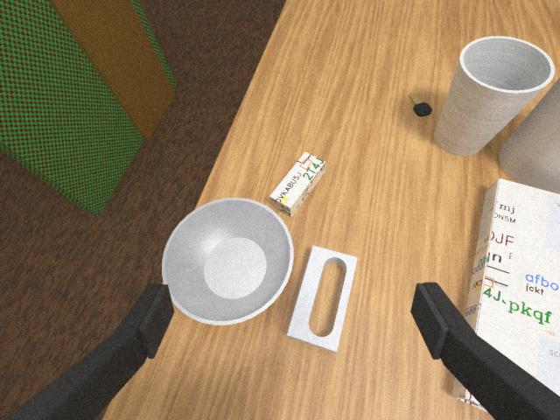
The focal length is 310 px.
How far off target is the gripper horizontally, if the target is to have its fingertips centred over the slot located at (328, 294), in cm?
4.4
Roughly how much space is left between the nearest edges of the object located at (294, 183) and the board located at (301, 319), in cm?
4.3
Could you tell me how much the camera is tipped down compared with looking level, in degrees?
61
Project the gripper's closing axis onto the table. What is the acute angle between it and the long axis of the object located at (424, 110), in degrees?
75
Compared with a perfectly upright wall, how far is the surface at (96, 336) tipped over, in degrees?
90
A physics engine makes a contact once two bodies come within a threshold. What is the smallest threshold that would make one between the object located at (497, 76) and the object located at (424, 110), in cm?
1.8
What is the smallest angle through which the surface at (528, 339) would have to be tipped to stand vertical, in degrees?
90
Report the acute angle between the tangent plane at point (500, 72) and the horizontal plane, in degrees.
83
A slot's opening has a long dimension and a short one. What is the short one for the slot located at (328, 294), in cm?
2.1
